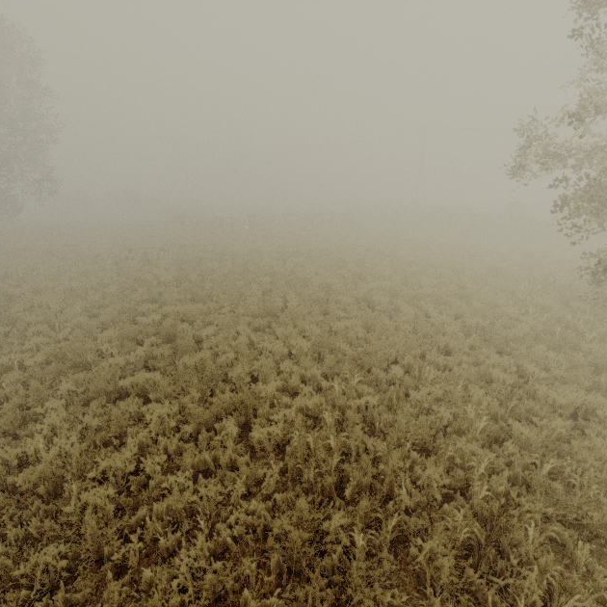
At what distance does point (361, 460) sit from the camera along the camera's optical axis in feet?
17.1

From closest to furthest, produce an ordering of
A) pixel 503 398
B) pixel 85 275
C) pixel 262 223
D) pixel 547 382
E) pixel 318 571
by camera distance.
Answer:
pixel 318 571 < pixel 503 398 < pixel 547 382 < pixel 85 275 < pixel 262 223

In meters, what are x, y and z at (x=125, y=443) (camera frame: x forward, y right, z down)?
(5.94, -3.43, 2.71)

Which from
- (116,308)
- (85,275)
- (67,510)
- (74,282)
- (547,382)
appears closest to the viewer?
(67,510)

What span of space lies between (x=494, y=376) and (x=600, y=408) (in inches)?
77.4

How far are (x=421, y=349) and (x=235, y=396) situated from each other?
18.0ft

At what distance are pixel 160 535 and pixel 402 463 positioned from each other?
369 cm

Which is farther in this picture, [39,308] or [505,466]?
[39,308]

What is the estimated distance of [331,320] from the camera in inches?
408

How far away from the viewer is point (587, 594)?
361 cm

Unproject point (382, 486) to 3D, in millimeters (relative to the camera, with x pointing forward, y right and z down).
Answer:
(4949, 1268, 2944)

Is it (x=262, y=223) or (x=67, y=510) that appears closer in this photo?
(x=67, y=510)

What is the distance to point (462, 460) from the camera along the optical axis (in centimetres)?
538

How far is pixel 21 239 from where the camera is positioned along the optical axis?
24.5 meters

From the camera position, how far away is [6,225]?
34386mm

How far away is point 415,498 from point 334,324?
5.99 metres

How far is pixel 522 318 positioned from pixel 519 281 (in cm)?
454

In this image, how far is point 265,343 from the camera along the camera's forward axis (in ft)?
29.4

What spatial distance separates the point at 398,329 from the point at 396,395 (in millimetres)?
3570

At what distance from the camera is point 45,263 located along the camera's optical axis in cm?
1823

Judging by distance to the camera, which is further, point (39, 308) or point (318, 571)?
point (39, 308)

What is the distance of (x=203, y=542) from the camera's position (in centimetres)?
404
